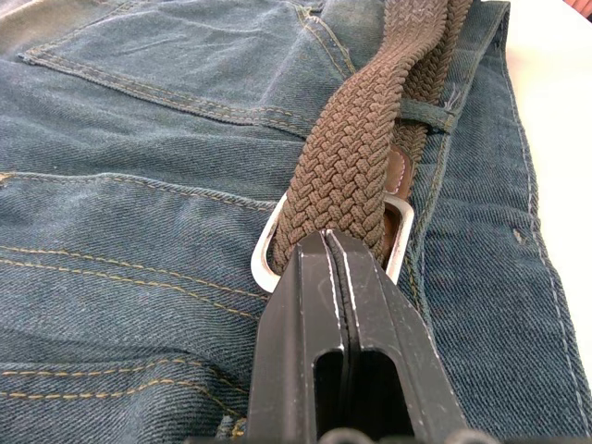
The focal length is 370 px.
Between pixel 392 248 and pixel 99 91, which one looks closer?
pixel 392 248

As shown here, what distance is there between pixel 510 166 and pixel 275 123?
3.90 inches

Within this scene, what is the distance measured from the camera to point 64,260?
11.0cm

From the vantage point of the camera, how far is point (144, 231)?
11.6 cm

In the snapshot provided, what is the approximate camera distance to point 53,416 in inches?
3.46

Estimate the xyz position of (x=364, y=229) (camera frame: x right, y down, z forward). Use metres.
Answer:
(0.017, 0.002, 0.090)

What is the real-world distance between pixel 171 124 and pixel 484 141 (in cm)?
13.8

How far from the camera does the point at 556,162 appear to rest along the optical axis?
0.157 m

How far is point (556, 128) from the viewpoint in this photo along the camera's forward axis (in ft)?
0.572

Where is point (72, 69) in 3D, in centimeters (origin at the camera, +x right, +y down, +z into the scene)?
(-12.2, -8.4, 19.6)

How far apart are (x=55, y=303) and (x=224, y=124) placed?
3.74 inches

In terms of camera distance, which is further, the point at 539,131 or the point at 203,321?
the point at 539,131

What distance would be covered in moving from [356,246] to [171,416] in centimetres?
5.5

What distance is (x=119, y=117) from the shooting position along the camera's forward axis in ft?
0.544

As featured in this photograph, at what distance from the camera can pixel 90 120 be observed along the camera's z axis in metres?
0.162

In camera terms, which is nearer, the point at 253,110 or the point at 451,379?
the point at 451,379

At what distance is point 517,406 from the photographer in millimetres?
90

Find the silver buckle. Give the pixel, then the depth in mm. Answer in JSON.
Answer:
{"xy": [269, 264], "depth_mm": 99}
